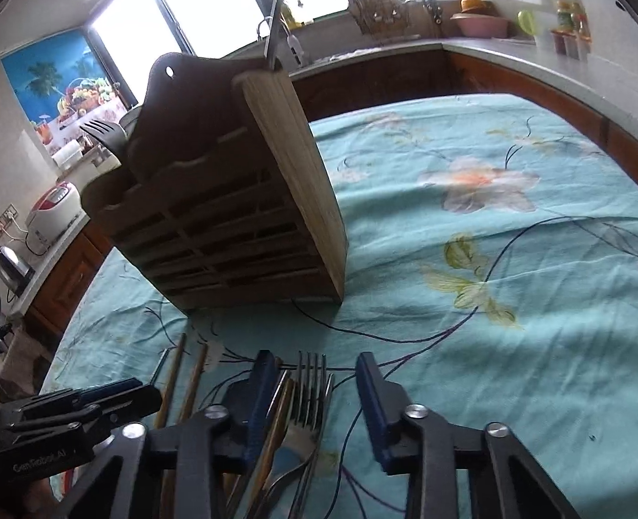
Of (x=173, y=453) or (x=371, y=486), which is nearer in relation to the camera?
(x=173, y=453)

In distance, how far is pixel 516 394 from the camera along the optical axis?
0.10 metres

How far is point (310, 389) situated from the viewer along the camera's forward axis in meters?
0.14

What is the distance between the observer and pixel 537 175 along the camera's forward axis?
7.50 inches

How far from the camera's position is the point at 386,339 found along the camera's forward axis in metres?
0.14

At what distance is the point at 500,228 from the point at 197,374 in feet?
0.76

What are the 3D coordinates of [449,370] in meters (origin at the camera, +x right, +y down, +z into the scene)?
(0.065, 0.053, 0.120)

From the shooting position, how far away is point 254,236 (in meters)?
0.15

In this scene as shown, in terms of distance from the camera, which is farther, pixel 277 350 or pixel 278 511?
pixel 277 350

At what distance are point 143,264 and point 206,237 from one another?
71mm

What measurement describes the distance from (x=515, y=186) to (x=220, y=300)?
256mm

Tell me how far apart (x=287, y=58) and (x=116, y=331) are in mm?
1737

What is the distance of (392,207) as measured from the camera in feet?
0.72

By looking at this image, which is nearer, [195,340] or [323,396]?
[323,396]

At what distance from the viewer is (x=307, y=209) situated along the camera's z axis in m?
0.14

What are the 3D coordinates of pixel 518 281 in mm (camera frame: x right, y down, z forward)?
(117, 10, 136)

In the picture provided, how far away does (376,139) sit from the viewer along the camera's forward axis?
327 mm

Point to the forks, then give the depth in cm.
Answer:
(311, 383), 14.2 cm
